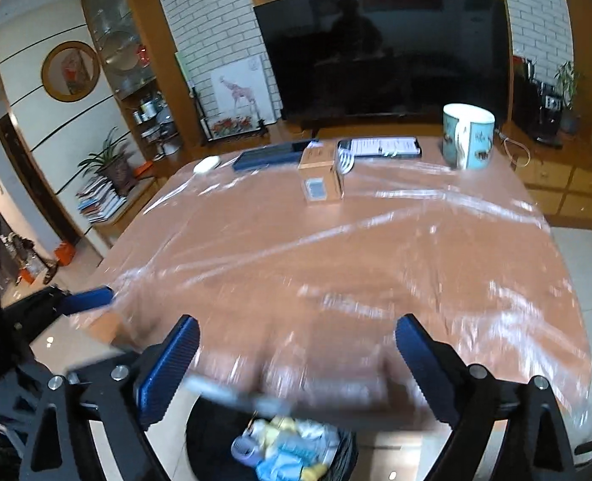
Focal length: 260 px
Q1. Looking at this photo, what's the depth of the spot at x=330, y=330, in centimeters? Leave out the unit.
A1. 21.0

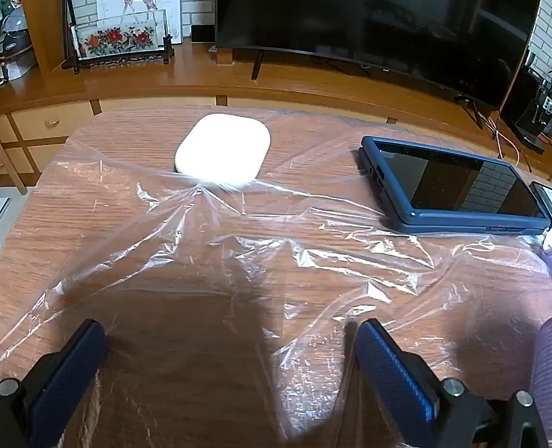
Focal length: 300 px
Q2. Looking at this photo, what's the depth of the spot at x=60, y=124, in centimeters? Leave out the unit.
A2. 91.7

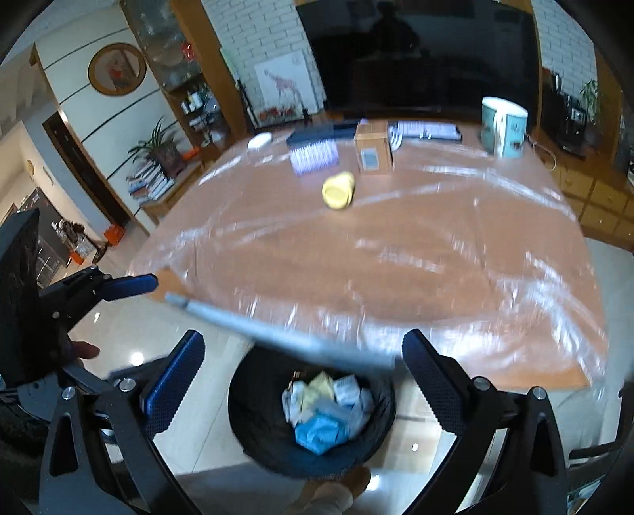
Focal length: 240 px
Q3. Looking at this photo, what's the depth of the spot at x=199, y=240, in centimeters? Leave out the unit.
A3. 33.3

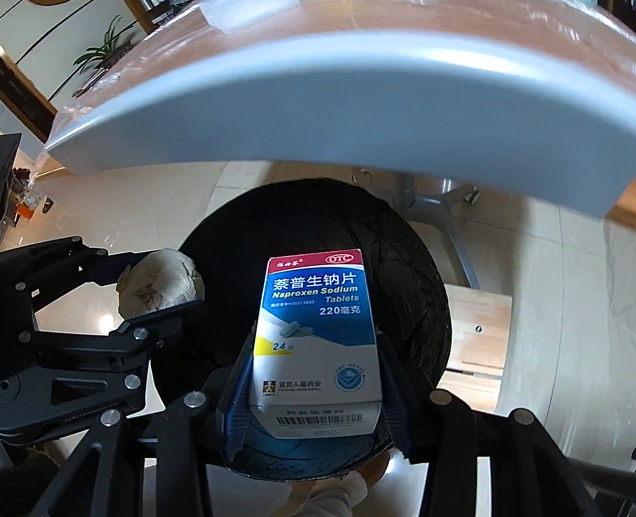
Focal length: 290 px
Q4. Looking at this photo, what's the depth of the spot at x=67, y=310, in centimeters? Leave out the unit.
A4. 108.8

